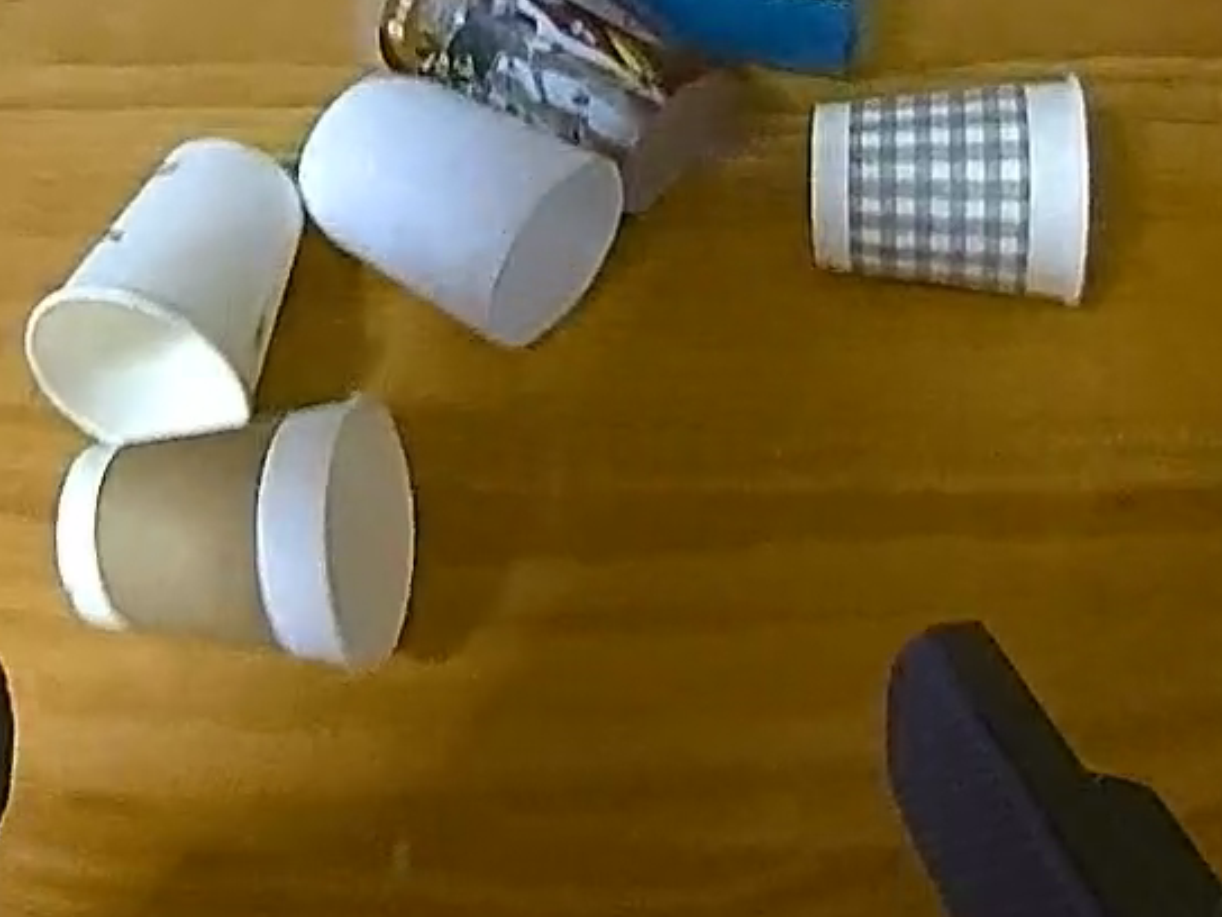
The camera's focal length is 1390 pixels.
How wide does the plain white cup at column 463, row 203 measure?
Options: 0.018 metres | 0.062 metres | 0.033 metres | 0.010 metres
0.062 metres
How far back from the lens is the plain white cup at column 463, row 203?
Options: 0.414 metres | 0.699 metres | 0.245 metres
0.414 metres
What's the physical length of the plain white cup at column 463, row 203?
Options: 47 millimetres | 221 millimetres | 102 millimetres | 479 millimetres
102 millimetres
